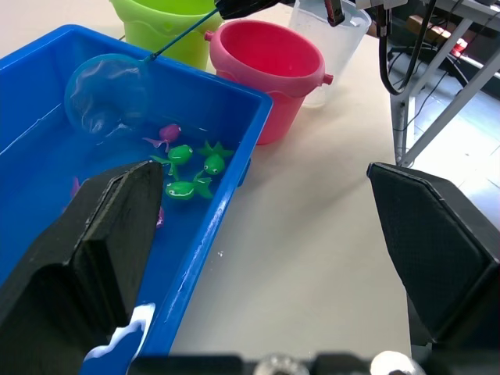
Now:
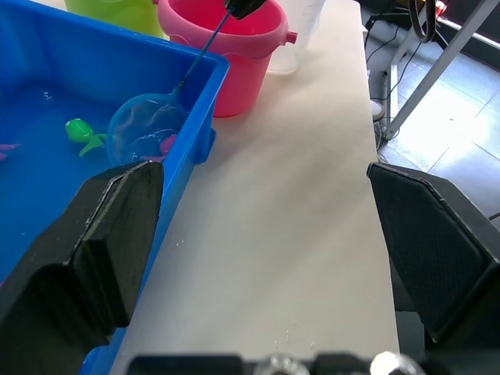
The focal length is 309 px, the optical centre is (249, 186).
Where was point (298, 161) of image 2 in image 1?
[325, 191]
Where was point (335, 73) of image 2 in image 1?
[361, 108]
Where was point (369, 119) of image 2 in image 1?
[392, 156]
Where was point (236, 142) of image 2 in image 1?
[268, 169]
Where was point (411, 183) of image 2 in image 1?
on the gripper
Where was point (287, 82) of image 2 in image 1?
[316, 114]
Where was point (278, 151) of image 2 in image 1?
[307, 180]
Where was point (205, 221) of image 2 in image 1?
[240, 242]
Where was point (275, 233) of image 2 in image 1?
[303, 259]
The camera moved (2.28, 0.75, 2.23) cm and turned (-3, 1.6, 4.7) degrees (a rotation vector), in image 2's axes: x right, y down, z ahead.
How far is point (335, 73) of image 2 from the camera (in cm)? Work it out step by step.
In image 1: (361, 108)
Lens distortion: small
Without the rotation = (361, 108) rotated by (3, -1.6, -4.7) degrees = (346, 83)
Shift in x = 346 - 335 = 11 px
Pixels from centre = 346 - 249 = 97 px
Depth = (focal length · move right - pixels from centre · move ahead) / shift = (309 · 2.28 - 97 · 2.23) / 11 = (704.52 - 216.31) / 11 = 488.21 / 11 = 44.4 cm
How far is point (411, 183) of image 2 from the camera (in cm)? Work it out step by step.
In image 1: it moves with the camera, so can't triangulate
Depth by eye ≈ 7.6 cm
